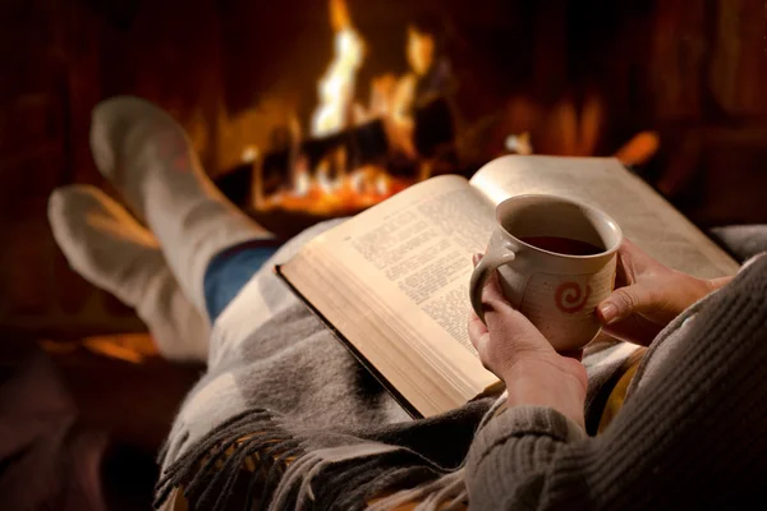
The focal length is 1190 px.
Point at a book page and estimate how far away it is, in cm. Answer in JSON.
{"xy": [614, 202], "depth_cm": 115.2}
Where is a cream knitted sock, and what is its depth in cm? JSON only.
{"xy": [168, 187], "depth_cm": 157.2}
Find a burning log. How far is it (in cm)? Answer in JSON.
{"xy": [352, 147], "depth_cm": 192.2}
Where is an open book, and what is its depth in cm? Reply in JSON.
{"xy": [431, 267], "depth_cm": 101.5}
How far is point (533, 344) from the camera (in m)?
0.837
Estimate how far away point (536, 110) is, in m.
1.941
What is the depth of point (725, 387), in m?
0.729
